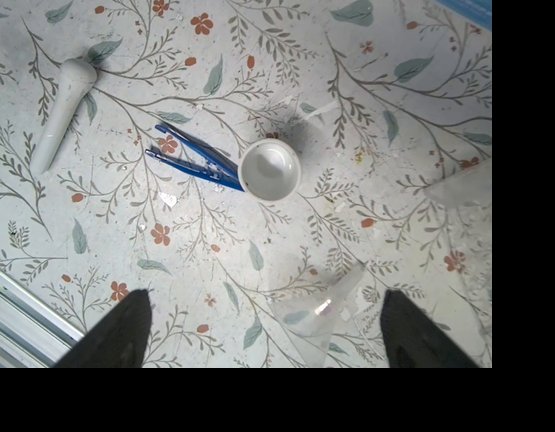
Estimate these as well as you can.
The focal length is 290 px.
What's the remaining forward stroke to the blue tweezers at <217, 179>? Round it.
Approximately 14 centimeters
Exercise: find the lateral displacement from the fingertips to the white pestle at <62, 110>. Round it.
Left: 16 centimeters
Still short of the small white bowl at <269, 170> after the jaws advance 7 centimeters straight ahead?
Yes
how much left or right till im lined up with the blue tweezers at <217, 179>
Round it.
Left: 4 centimeters
